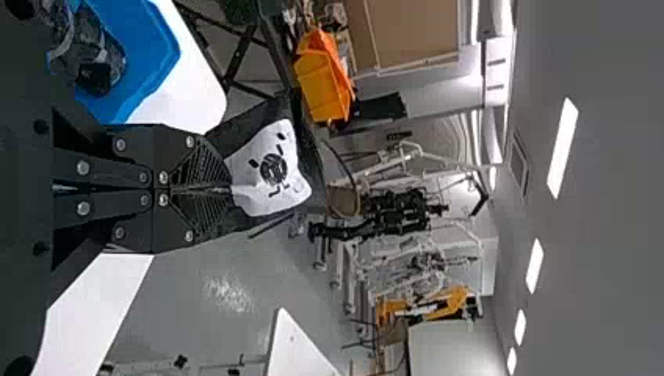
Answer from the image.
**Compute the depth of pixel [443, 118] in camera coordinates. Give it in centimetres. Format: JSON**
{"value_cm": 516.0}

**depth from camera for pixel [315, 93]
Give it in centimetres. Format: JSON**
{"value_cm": 142.0}

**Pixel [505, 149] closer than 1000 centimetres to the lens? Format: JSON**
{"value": true}

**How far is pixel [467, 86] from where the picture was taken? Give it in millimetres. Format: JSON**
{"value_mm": 5084}

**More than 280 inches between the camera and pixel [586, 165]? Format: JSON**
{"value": false}

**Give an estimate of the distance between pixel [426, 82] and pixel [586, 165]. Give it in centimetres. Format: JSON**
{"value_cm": 276.4}

